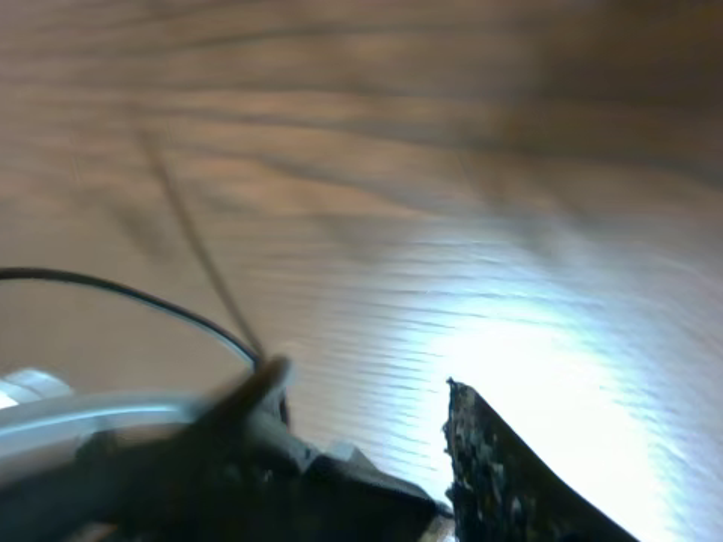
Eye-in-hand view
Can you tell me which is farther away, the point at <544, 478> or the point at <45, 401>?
The point at <45, 401>
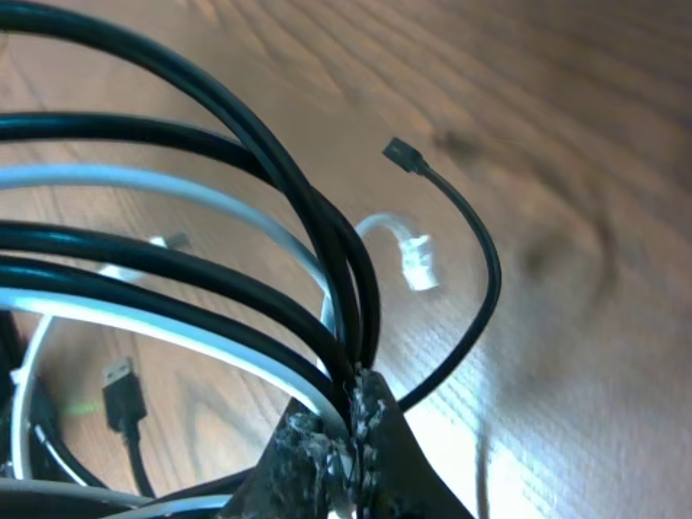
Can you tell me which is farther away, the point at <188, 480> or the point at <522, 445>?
The point at <188, 480>
